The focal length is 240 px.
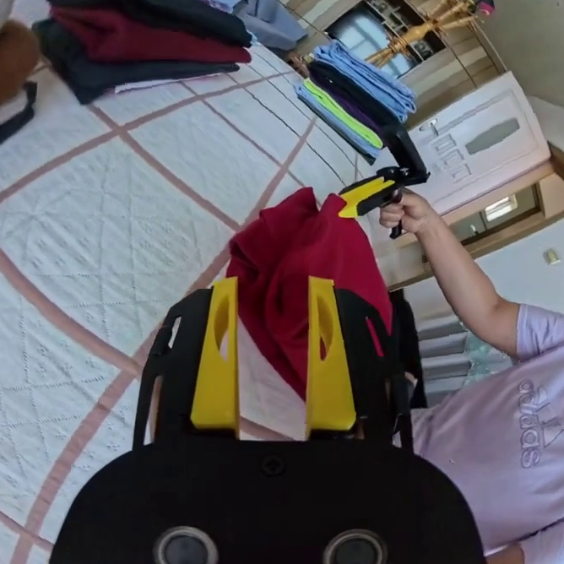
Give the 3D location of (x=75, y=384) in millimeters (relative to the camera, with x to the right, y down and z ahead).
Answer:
(-141, 71, 115)

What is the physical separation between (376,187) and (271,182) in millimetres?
156

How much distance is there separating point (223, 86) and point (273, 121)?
5.05 inches

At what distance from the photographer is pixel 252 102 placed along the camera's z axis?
418mm

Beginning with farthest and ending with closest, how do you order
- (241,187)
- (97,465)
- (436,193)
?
(436,193)
(241,187)
(97,465)

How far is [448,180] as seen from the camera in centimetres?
191.0

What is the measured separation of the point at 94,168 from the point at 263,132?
0.314 metres

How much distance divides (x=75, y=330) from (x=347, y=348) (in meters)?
0.177

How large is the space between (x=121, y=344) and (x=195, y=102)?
1.203 ft

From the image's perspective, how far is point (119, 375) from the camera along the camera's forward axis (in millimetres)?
138

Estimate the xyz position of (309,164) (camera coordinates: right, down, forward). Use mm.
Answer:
(60, -244, 459)

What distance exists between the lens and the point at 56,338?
0.379 feet

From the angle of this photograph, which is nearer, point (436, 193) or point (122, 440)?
point (122, 440)

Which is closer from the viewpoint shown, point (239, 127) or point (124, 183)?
point (124, 183)

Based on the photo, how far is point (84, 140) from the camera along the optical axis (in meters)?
0.165

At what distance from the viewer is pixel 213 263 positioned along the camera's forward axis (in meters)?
0.227

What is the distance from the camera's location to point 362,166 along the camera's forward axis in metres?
0.732

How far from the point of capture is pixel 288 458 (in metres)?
0.048

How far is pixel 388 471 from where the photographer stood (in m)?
0.044

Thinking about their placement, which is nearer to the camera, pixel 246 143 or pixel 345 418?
pixel 345 418

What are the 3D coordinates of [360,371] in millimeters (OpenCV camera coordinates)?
(27, 31, 76)

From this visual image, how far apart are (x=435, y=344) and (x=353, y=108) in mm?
1264

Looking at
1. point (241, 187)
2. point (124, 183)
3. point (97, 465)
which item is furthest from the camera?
point (241, 187)
